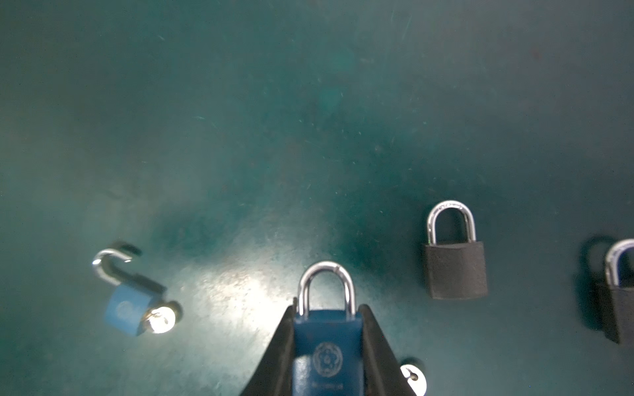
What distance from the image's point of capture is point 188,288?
0.147 m

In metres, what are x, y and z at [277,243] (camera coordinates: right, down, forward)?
(-0.033, 0.032, 0.143)

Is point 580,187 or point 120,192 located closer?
point 580,187

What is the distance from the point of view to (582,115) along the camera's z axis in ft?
0.434

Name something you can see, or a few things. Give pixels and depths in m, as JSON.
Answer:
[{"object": "closed blue padlock", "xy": [328, 346], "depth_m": 0.076}]

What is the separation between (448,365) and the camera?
0.438ft

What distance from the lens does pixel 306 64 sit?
0.476 feet

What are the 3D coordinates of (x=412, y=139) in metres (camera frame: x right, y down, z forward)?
(0.052, -0.030, 0.139)

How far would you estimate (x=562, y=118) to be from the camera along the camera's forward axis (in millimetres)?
133

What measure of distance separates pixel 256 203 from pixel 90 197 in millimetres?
118

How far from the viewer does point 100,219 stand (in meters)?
0.153

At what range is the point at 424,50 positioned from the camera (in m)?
0.140

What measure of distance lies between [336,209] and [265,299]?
0.071m

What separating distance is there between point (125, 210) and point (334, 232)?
14.4cm

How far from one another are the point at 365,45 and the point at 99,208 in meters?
0.207

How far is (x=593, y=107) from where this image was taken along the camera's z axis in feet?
0.433
